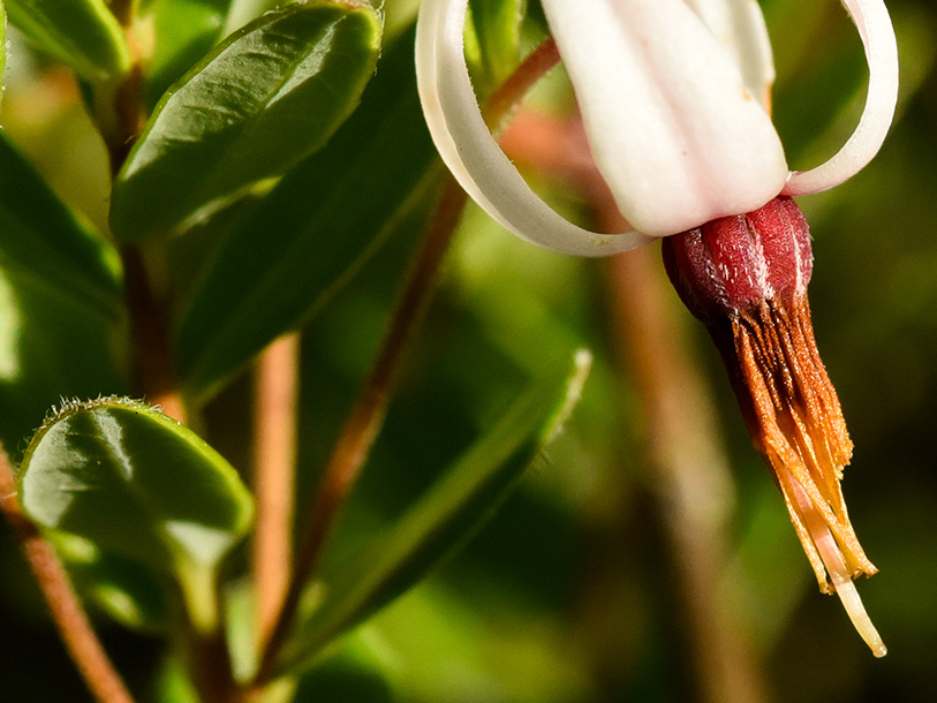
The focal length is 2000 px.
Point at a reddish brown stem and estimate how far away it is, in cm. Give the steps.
Position in the image: (390, 365)
Opposite edges: (256, 683), (546, 43)
Size in the image = sqrt((546 - 256)**2 + (683 - 43)**2) = 703 px
Real size ~ 1.4 cm
Distance = focal length * real size / size in the image = 2000 * 1.4 / 703 = 4.0 cm
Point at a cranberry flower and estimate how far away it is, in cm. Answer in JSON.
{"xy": [687, 143], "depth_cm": 3.3}
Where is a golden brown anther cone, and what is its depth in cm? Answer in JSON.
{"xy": [778, 377], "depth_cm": 3.5}
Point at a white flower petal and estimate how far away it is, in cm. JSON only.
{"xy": [468, 119], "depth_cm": 3.4}
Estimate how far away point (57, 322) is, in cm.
4.3
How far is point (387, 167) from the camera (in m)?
0.038
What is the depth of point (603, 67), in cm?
3.3
